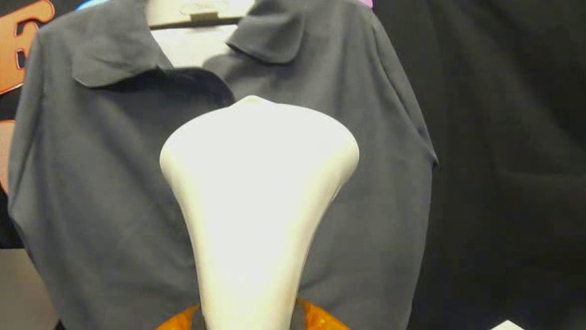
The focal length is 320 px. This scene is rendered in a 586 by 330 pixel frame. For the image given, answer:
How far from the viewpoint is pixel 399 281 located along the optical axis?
0.319 meters

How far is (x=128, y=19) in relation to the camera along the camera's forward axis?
0.243 meters

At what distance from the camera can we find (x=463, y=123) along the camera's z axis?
1.131 meters

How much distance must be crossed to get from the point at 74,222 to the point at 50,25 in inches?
10.10

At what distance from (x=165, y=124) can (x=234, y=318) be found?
0.212 m

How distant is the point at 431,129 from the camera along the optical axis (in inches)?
46.94

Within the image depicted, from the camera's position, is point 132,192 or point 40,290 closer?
point 132,192

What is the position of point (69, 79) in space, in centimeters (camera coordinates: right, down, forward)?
(-21.1, -9.7, 24.0)

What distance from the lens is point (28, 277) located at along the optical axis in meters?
0.341

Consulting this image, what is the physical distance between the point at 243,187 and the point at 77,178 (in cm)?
21.1

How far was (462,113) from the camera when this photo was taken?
1129mm

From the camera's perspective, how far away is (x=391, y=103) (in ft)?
1.041

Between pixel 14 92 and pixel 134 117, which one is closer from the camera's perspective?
pixel 134 117

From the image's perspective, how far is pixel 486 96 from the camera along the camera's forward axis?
3.330 feet

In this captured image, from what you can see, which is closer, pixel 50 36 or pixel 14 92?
pixel 50 36

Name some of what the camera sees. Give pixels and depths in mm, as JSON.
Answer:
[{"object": "dark grey polo shirt", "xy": [100, 184], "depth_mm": 253}, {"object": "cream garment steamer", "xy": [253, 223], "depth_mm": 125}]

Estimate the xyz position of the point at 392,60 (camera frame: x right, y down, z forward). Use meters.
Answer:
(0.112, -0.129, 0.319)

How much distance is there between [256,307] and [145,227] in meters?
0.199
